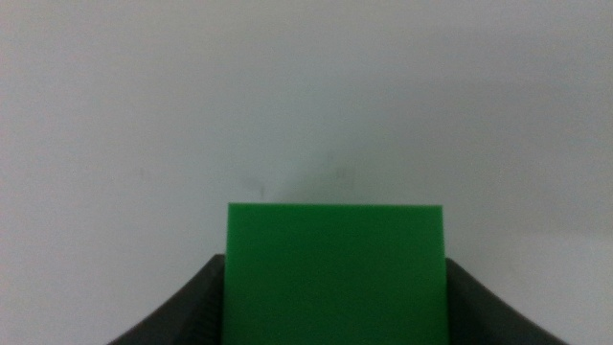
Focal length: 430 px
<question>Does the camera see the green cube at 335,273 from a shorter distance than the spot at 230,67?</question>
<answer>yep</answer>
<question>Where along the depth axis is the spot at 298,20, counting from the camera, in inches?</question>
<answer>~6.5 in</answer>
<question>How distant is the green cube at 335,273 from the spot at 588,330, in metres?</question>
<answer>~0.099 m</answer>
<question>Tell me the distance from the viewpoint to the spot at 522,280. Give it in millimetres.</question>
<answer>~144 mm</answer>
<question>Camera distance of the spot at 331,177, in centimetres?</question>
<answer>~15.2 cm</answer>
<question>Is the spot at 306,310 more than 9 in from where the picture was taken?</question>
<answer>nope</answer>
